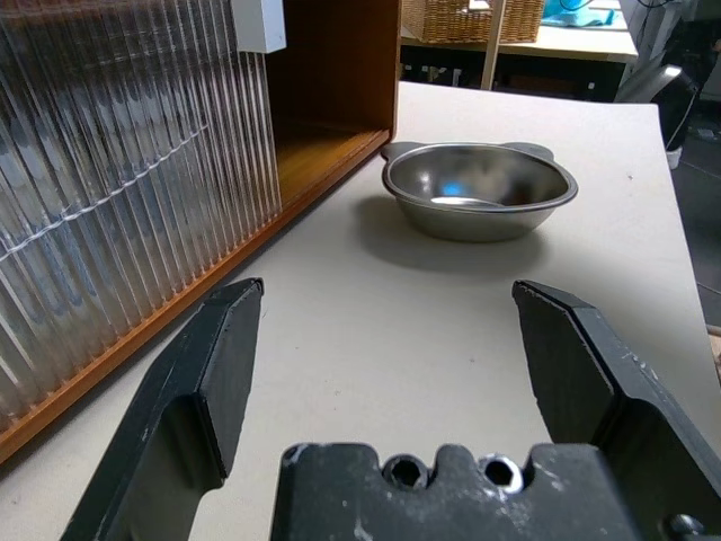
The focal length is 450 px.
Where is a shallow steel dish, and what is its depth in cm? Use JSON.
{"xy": [480, 186], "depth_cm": 38.4}
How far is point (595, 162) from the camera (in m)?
0.459
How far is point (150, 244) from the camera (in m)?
0.241
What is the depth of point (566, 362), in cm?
8.6
